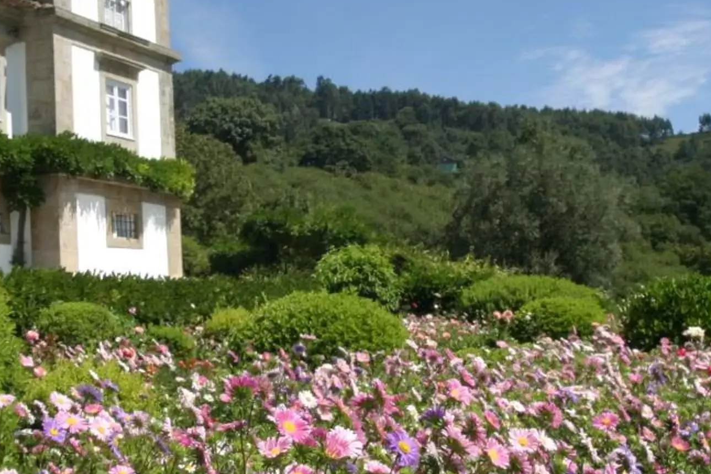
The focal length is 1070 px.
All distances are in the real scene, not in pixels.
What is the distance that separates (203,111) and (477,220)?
32.5 meters

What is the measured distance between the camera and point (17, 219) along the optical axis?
19646 millimetres

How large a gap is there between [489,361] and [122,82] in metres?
17.2

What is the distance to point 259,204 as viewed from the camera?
46.5 metres

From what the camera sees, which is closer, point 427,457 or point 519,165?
point 427,457

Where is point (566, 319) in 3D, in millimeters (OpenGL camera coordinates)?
(2470, -977, -12844)

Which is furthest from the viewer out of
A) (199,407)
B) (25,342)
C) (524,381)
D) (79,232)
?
(79,232)

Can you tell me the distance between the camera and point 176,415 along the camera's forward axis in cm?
371

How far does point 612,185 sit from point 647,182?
1674 inches

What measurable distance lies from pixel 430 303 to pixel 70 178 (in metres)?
7.19

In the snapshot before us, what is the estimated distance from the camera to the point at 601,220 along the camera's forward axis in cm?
3274

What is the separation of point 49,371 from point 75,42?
1542cm

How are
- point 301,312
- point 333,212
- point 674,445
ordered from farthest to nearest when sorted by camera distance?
1. point 333,212
2. point 301,312
3. point 674,445

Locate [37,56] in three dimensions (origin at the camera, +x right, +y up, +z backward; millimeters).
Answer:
(-6078, 3453, -20070)

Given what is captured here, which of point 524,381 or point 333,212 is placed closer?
point 524,381

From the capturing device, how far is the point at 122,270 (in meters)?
21.6

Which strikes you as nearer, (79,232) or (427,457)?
(427,457)

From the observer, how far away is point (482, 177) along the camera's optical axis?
3434 cm

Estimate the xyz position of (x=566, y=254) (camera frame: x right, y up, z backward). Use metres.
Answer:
(6.28, -0.54, -32.74)

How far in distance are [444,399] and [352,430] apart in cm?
115

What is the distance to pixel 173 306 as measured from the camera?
14.9 metres

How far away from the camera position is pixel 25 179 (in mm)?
19255

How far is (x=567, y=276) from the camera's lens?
31.8m
